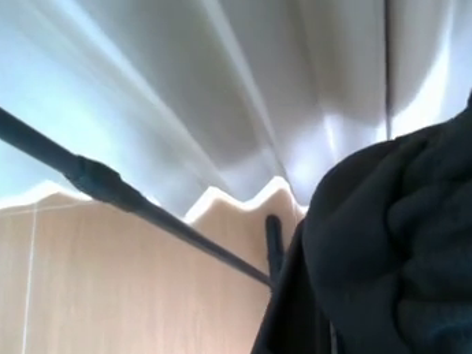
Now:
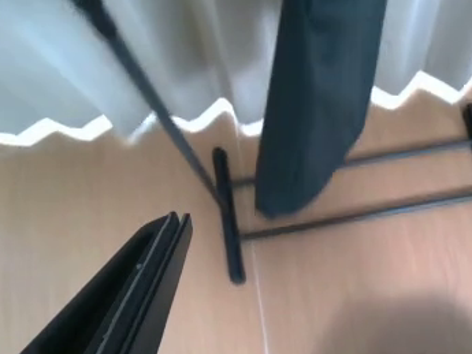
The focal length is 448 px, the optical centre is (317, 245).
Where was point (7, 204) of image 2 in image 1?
[67, 254]
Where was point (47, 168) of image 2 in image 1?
[105, 221]
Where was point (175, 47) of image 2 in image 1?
[229, 131]
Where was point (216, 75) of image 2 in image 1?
[272, 152]
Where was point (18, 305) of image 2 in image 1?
out of view
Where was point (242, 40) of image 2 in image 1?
[299, 127]
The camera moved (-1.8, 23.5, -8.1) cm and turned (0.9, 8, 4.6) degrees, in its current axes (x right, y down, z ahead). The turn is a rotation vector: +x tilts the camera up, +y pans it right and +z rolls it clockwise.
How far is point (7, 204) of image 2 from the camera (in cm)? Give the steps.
Same point in image 1: (67, 254)
Lens distortion: small
Without the rotation = (67, 254) rotated by (-0.9, -8, -4.6) degrees = (-21, 287)
Parallax in y = 287 - 204 = 83 px
Pixels from centre = 287 - 245 = 42 px
Depth = (focal length * move down - pixels from centre * move ahead) / parallax = (448 * 23.5 - 42 * (-8.1)) / 83 = (10528 - (-340.2)) / 83 = 10868.2 / 83 = 130.9 cm
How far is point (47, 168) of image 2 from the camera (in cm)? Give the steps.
Same point in image 1: (105, 221)
Lens distortion: small
Without the rotation = (105, 221) rotated by (-0.9, -8, -4.6) degrees = (22, 247)
Parallax in y = 247 - 168 = 79 px
Pixels from centre = 247 - 245 = 2 px
Depth = (focal length * move down - pixels from centre * move ahead) / parallax = (448 * 23.5 - 2 * (-8.1)) / 79 = (10528 - (-16.2)) / 79 = 10544.2 / 79 = 133.5 cm
